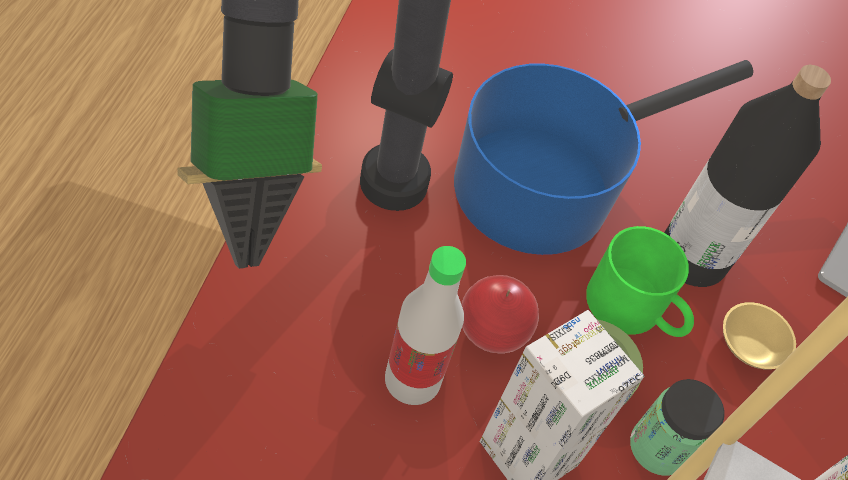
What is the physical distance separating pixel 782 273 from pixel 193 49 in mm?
1785

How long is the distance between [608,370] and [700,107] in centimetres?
61.3

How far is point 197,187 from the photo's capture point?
2273mm

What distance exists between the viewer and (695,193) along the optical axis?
1.060m

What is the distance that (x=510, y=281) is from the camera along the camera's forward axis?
101.6cm

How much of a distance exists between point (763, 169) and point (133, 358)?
144.4cm

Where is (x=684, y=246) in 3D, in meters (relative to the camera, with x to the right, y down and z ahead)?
(0.298, 0.007, 1.100)

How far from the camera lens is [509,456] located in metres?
0.941

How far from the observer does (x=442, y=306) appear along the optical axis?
862 mm

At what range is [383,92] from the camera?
998 millimetres

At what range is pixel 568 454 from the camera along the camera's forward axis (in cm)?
89.3

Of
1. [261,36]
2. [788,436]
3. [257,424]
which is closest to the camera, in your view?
[261,36]

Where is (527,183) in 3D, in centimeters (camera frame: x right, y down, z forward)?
(12.7, -6.9, 118.4)

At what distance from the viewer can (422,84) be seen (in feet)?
3.206

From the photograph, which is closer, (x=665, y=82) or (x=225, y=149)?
(x=225, y=149)

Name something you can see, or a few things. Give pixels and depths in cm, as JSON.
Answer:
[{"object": "bottle", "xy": [749, 176], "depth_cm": 97.6}, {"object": "bowl", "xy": [758, 335], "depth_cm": 110.7}]

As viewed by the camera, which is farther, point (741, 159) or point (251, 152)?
point (741, 159)

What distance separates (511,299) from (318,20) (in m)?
1.814
